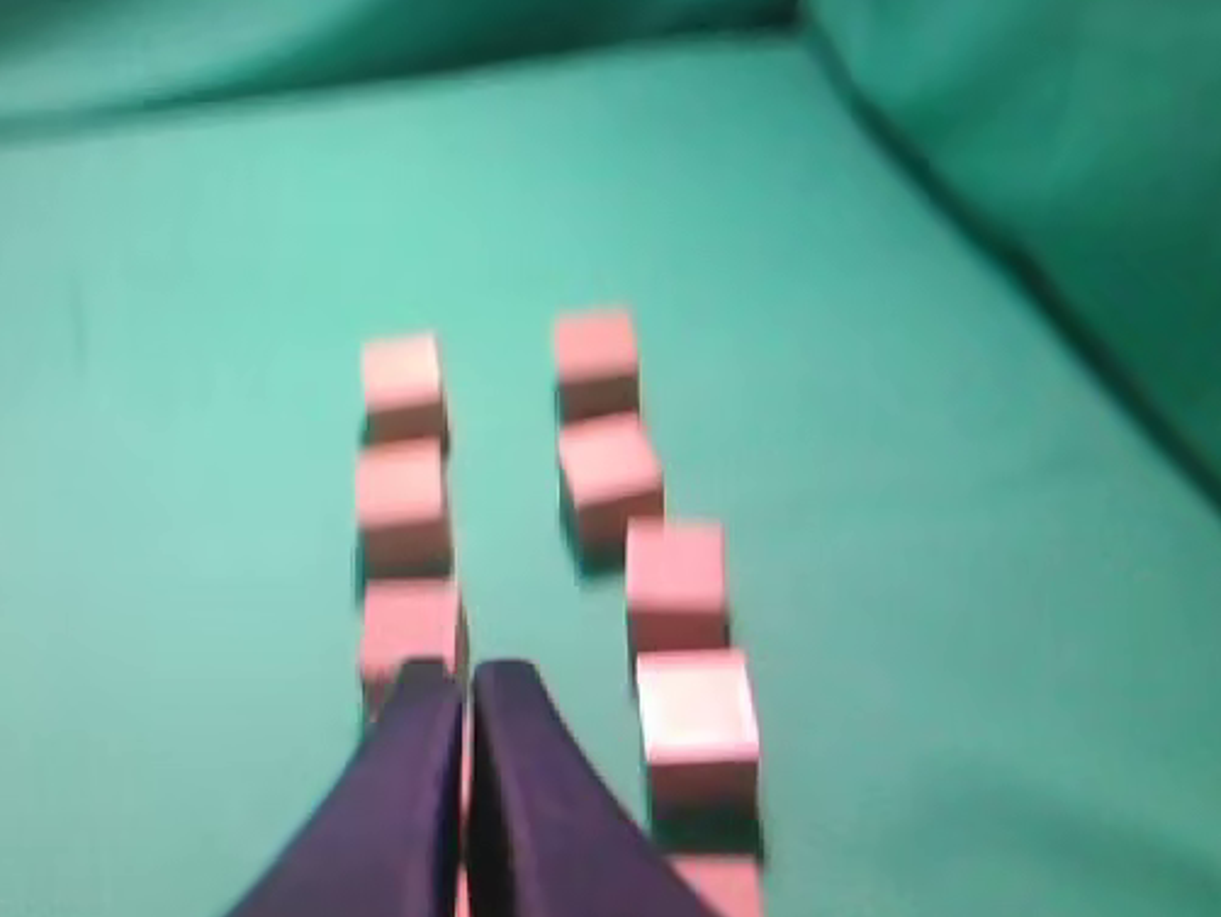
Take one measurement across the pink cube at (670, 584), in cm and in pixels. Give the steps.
True span ≈ 2.9 cm
Edge pixels: (625, 586), (723, 582)
Apparent span = √((723 - 625)² + (586 - 582)²) = 98 px
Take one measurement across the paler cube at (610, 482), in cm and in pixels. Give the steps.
True span ≈ 3.2 cm
Edge pixels: (565, 494), (659, 471)
Apparent span = √((659 - 565)² + (494 - 471)²) = 97 px
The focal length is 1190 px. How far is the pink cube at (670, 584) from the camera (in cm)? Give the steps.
Distance from the camera = focal length · true span / apparent span = 1190 · 2.9 / 98 = 35.2 cm
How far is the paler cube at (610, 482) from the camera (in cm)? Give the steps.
Distance from the camera = focal length · true span / apparent span = 1190 · 3.2 / 97 = 39.3 cm
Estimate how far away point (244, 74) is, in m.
0.685
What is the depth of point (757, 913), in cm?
28.9
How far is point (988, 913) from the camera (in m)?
0.302
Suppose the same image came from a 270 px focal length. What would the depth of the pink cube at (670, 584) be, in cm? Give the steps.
Distance from the camera = focal length · true span / apparent span = 270 · 2.9 / 98 = 8.0 cm
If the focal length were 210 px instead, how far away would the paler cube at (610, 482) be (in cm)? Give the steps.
Distance from the camera = focal length · true span / apparent span = 210 · 3.2 / 97 = 6.9 cm
